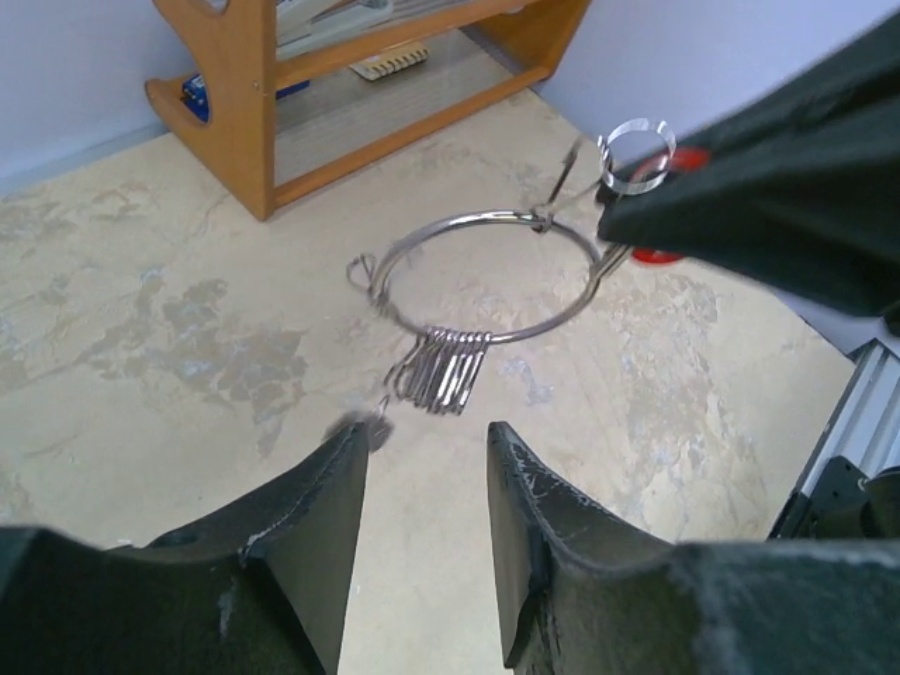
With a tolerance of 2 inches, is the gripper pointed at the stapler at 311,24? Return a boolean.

False

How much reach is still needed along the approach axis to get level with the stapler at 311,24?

About 404 millimetres

